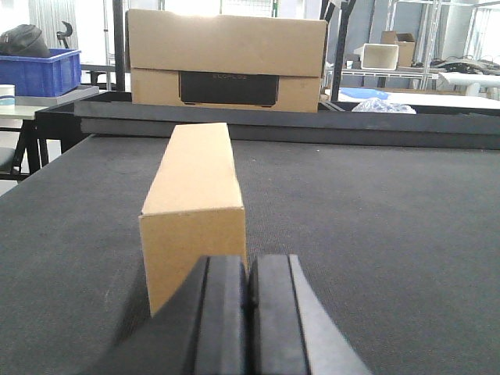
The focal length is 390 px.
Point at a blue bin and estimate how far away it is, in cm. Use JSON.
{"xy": [39, 71], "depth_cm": 152.0}
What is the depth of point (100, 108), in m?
0.94
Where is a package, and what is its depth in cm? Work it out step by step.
Position in the image: (195, 207)
Edge pixels: (139, 223), (244, 210)
Size in the image = √((244 − 139)² + (223 − 210)²) = 106 px
Actual size ≈ 5.4 cm
Distance from the camera = focal length × actual size / size in the image = 390 × 5.4 / 106 = 19.9 cm
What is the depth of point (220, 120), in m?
0.95
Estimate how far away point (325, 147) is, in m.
0.96
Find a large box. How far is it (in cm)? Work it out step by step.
Position in the image: (226, 58)
Edge pixels: (128, 56), (323, 67)
Size in the image = √((323 − 128)² + (67 − 56)²) = 195 px
Actual size ≈ 47.8 cm
Distance from the camera = focal length × actual size / size in the image = 390 × 47.8 / 195 = 95.6 cm
